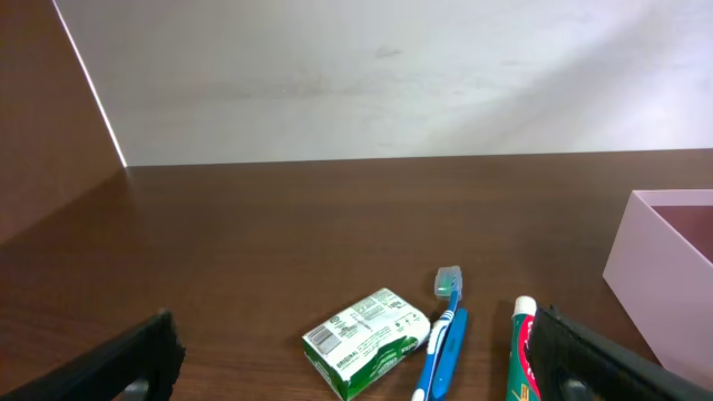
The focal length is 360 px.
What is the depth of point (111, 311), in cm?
35.6
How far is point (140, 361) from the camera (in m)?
0.078
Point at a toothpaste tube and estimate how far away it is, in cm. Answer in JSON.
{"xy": [524, 379], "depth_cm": 23.9}
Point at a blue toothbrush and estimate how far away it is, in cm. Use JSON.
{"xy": [449, 277], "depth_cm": 33.4}
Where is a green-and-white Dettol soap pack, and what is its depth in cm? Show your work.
Pixel: (360, 343)
Edge pixels: (320, 372), (408, 304)
Apparent size = √((408 − 320)² + (372 − 304)²) = 111 px
True size ≈ 8.4 cm
Distance from the camera = focal length × true size / apparent size = 360 × 8.4 / 111 = 27.2 cm
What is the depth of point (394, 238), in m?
0.421
